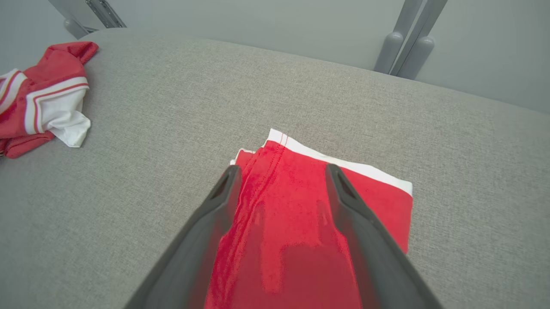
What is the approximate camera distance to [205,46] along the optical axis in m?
0.349

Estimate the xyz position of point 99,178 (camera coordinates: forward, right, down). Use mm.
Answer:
(247, -210, 30)

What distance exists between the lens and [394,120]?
0.249m

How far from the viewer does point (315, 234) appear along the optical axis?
0.558 ft

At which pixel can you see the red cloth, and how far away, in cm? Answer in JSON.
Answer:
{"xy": [296, 257], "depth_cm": 16.5}

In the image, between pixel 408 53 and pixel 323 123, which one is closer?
pixel 323 123

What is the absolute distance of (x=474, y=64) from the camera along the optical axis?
1.573 ft

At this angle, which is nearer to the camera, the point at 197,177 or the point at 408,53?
the point at 197,177

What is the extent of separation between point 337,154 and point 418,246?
4.41 inches

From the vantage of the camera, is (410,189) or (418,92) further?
(418,92)

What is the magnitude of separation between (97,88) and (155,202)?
0.228 m

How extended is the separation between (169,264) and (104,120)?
31.4cm

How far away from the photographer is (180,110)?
0.908 feet

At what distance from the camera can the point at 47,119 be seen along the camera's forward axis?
25.5 cm

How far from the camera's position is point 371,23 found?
1.606 ft

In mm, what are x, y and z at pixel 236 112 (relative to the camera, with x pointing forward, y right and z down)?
(268, -48, -52)

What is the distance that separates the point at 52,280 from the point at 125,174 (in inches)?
5.24

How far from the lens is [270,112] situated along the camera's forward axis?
10.40 inches
